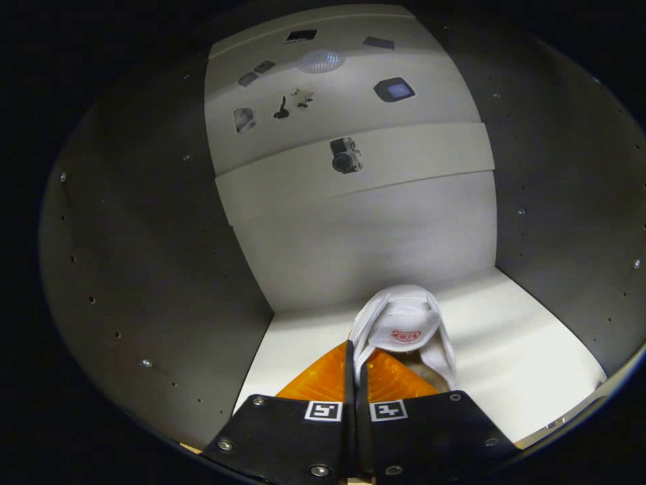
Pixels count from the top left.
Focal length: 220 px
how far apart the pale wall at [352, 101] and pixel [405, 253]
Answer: 21.6 cm
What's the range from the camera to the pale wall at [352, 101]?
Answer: 19.7 cm
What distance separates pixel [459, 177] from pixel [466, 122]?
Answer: 8.3 cm
